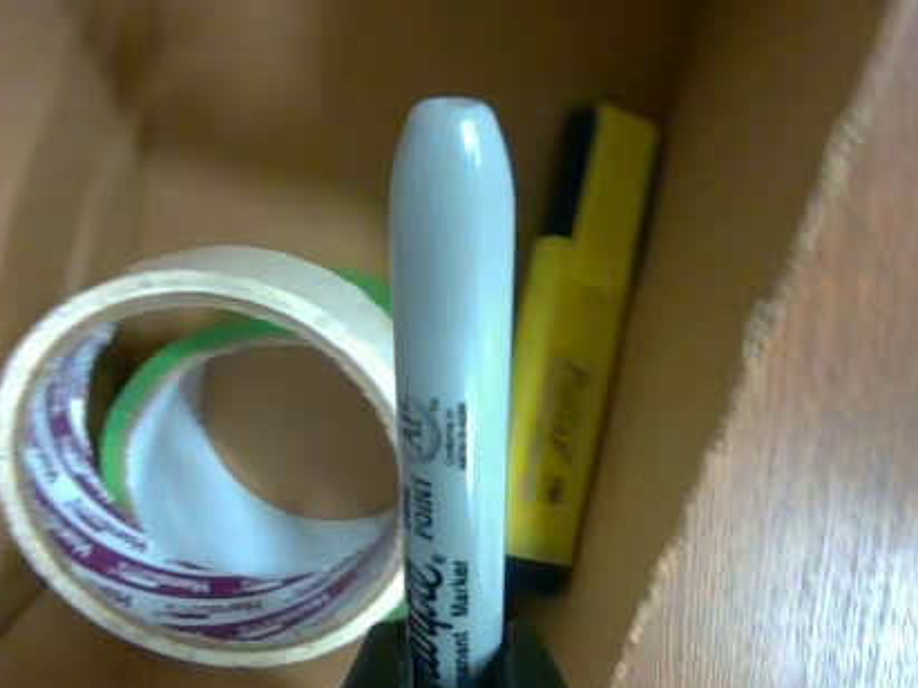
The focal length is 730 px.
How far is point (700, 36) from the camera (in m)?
0.170
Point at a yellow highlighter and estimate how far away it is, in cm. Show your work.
Location: (586, 246)
Edge pixels: (516, 591), (612, 107)
Apparent span = √((612 − 516)² + (591 − 107)²) = 493 px
Physical span ≈ 11.7 cm
Distance from the camera = focal length × physical span ÷ apparent span = 730 × 11.7 ÷ 493 = 17.3 cm
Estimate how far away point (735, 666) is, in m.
0.258
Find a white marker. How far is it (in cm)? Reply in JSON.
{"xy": [452, 186], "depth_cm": 6.7}
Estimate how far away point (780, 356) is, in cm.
21.2
